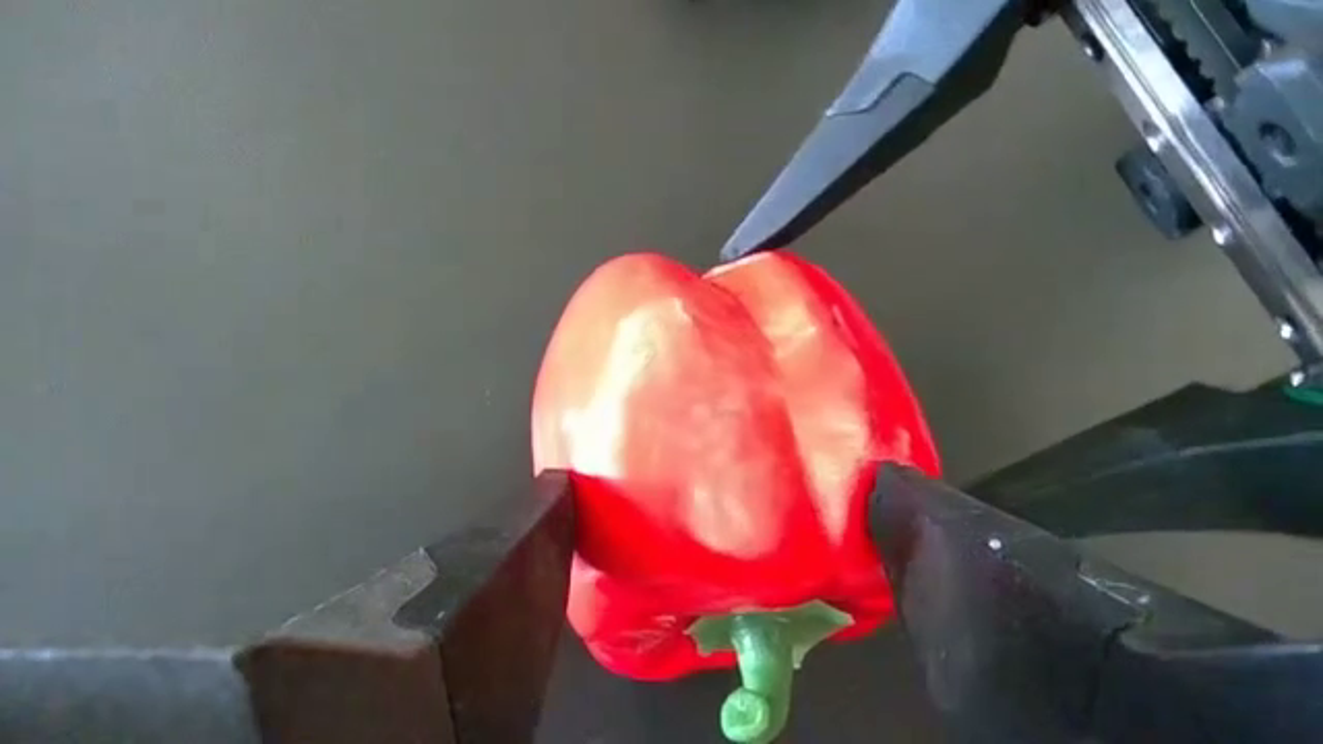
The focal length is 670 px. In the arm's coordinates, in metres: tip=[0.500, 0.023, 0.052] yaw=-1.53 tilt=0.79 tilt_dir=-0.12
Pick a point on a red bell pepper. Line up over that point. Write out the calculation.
Red bell pepper: pixel (724, 399)
Spot straight below the gripper: (729, 494)
Gap right in the image ≈ -0.005 m
Gap up in the image ≈ 0.010 m
Image right, in the arm's axes = (cos(yaw), sin(yaw)) = (cos(-1.53), sin(-1.53)) = (0.041, -0.999)
Image up, in the arm's axes = (-sin(yaw), cos(yaw)) = (0.999, 0.041)
Move = gap right × image right + gap up × image up = -0.005 × (0.041, -0.999) + 0.010 × (0.999, 0.041) = (0.010, 0.005) m
New position = tip + move = (0.500, 0.023) + (0.010, 0.005) = (0.510, 0.028) m
Distance to move = √(0.010² + 0.005²) = 0.011 m
Lined up before the move (within 0.02 m)? 0.011 < 0.02, so yes
